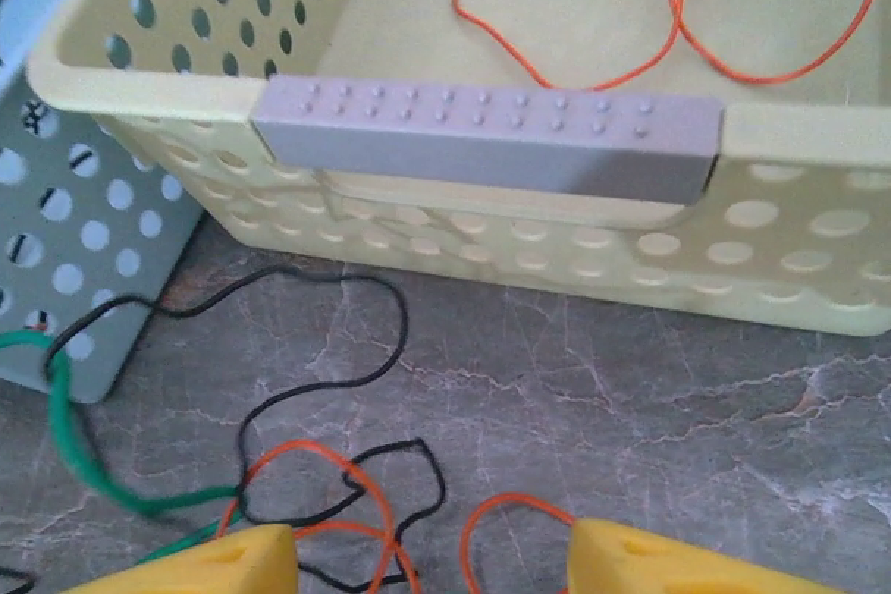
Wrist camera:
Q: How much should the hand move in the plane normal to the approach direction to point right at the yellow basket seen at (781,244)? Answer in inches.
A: right 2.7 in / up 1.5 in
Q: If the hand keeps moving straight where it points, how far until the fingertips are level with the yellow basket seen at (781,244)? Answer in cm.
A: 4.0 cm
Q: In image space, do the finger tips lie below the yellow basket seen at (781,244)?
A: yes
